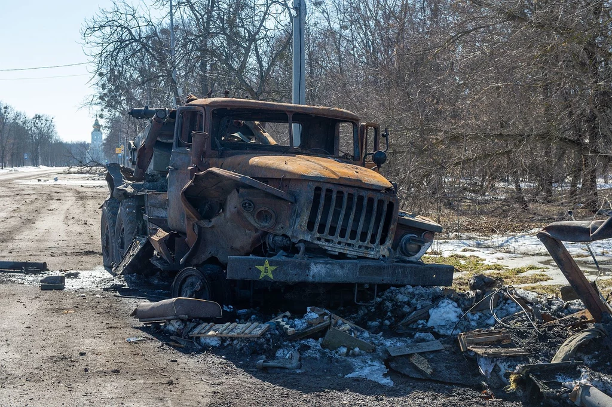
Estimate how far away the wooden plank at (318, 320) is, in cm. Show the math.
Edge pixels: (308, 324), (328, 316)
Real span ≈ 18.9 cm
Span in pixels = √((328 - 308)² + (324 - 316)²) = 22 px
Focal length ≈ 650 px
Depth = focal length × real span / span in pixels = 650 × 18.9 / 22 = 558.4 cm
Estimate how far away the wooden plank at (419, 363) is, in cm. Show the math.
Edge pixels: (409, 356), (432, 373)
Real span ≈ 22.3 cm
Span in pixels = √((432 - 409)² + (373 - 356)²) = 29 px
Depth = focal length × real span / span in pixels = 650 × 22.3 / 29 = 499.8 cm
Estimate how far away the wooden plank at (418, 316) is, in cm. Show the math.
Edge pixels: (399, 324), (434, 305)
Real span ≈ 38.7 cm
Span in pixels = √((434 - 399)² + (324 - 305)²) = 40 px
Depth = focal length × real span / span in pixels = 650 × 38.7 / 40 = 628.9 cm
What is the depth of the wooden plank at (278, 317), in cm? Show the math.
Edge pixels: (268, 321), (290, 314)
Real span ≈ 21.5 cm
Span in pixels = √((290 - 268)² + (321 - 314)²) = 23 px
Depth = focal length × real span / span in pixels = 650 × 21.5 / 23 = 607.6 cm
